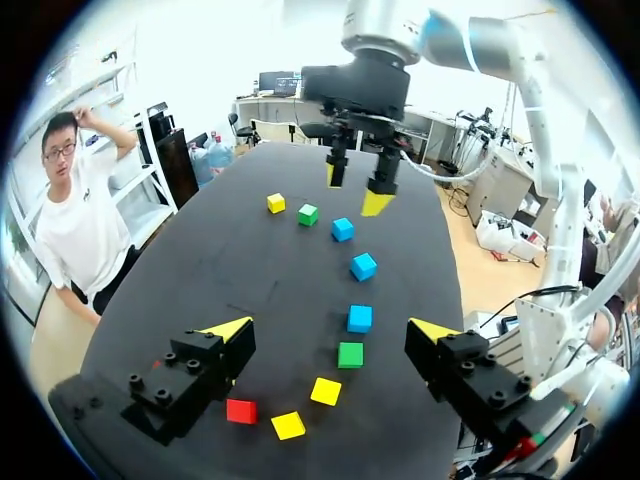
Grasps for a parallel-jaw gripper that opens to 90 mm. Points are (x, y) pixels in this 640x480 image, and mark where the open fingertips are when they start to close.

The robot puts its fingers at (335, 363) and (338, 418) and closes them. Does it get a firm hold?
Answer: No

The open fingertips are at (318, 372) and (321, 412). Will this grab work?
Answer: Yes

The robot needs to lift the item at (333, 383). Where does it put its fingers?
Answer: [[306, 386], [344, 397]]

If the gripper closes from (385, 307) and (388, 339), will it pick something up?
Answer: No

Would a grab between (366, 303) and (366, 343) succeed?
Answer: Yes

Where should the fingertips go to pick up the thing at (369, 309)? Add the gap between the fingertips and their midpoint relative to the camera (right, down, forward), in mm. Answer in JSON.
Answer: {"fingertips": [[339, 319], [375, 323]], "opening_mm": 54, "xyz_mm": [41, 114, 293]}

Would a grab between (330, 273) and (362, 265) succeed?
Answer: No

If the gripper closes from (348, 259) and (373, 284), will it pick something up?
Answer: Yes

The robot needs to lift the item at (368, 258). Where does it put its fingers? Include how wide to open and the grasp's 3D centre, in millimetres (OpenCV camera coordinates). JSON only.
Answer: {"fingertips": [[345, 268], [378, 274]], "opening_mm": 59, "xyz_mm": [56, 46, 357]}

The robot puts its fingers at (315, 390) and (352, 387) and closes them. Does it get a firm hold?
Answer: No

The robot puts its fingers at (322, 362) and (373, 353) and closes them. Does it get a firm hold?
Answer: Yes

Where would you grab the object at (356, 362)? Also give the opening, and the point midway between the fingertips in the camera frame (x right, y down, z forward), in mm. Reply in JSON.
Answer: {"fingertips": [[329, 357], [367, 357]], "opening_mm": 52, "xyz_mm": [26, 153, 255]}

